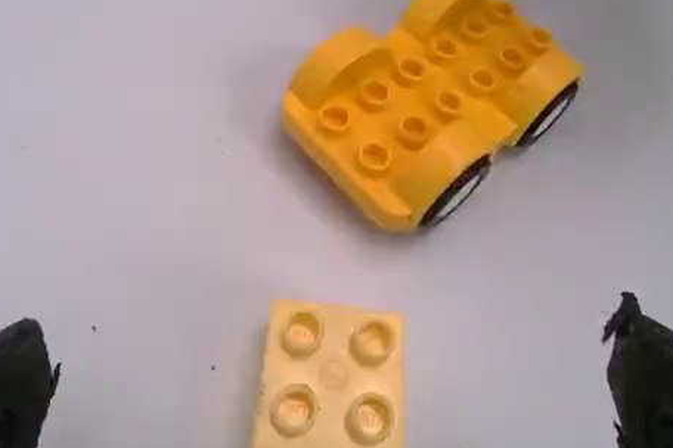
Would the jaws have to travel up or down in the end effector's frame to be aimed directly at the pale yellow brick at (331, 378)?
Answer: Down.
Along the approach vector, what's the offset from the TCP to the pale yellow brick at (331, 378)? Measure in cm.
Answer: Roughly 2.0 cm.
